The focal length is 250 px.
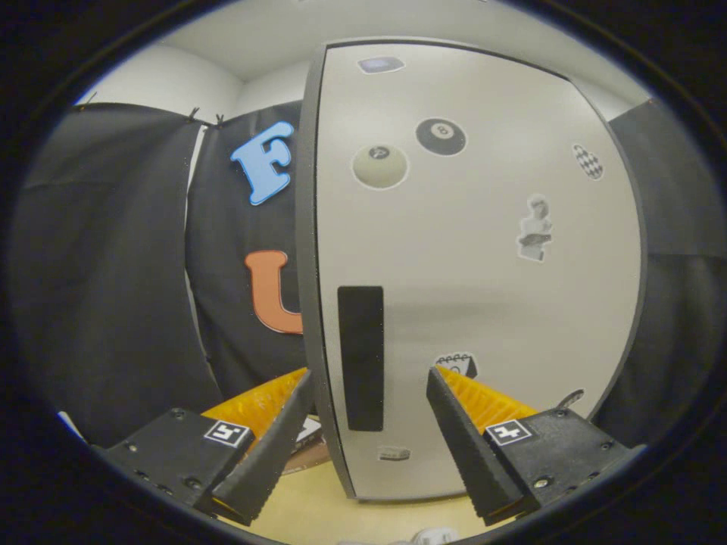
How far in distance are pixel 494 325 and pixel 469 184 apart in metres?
0.139

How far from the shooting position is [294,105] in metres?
0.865

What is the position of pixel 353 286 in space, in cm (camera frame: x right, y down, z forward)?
(-0.8, 1.3, 20.3)

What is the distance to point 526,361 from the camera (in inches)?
7.34

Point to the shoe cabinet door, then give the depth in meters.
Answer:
(478, 265), 0.187 meters

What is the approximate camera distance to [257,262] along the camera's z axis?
807mm

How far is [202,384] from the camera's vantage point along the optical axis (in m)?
0.771

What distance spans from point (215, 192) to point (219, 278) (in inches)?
16.82

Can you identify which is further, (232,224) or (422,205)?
(232,224)

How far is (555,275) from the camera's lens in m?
0.178

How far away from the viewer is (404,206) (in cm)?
19.2

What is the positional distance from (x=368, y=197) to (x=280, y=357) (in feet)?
2.563

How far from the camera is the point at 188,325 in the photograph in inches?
31.32

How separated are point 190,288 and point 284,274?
18.16 inches

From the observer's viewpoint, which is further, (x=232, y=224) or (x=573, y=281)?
(x=232, y=224)

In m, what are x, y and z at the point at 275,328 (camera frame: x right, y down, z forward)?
(-0.300, 0.214, 0.786)

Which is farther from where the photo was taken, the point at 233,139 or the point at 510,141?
the point at 233,139

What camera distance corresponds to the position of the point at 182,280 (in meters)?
0.806
